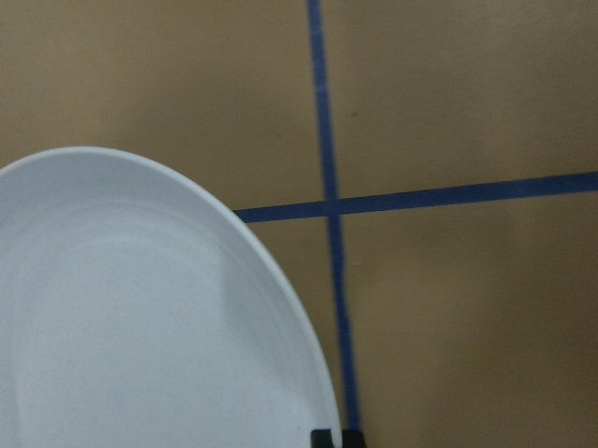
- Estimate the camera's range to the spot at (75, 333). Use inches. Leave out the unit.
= 8.0
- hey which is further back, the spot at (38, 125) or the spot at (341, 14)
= spot at (38, 125)
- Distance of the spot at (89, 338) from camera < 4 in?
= No.
